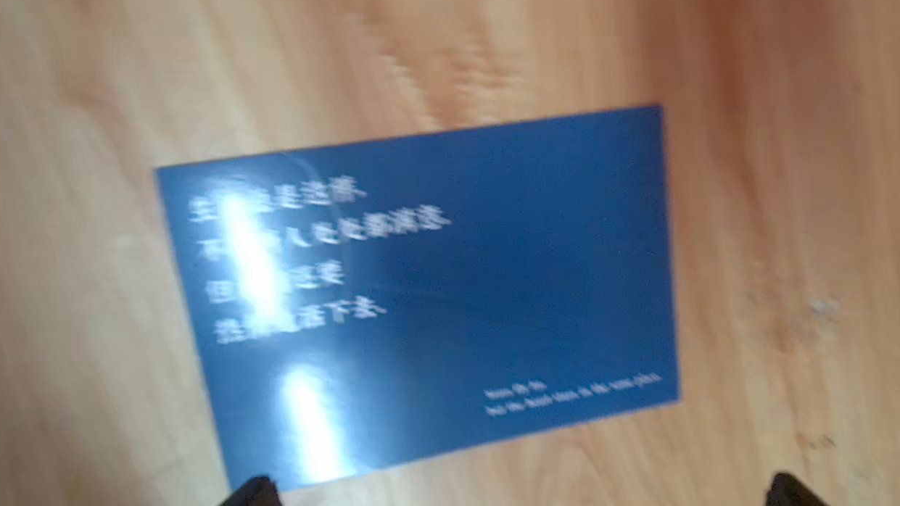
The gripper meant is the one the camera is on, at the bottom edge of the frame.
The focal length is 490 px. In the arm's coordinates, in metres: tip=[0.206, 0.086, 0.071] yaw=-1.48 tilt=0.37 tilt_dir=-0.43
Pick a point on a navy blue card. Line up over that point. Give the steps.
Navy blue card: pixel (441, 284)
Spot straight below the gripper: (484, 371)
Gap right in the picture ≈ -0.013 m
Gap up in the picture ≈ 0.026 m
Picture right, in the arm's axes = (cos(yaw), sin(yaw)) = (cos(-1.48), sin(-1.48)) = (0.091, -0.996)
Picture up, in the arm's axes = (-sin(yaw), cos(yaw)) = (0.996, 0.091)
Move = gap right × picture right + gap up × picture up = -0.013 × (0.091, -0.996) + 0.026 × (0.996, 0.091) = (0.025, 0.015) m
Target = tip + move = (0.206, 0.086) + (0.025, 0.015) = (0.231, 0.101) m
Length of the move = √(0.025² + 0.015²) = 0.029 m
Lined up already (within 0.02 m)? 0.029 ≥ 0.02, so no
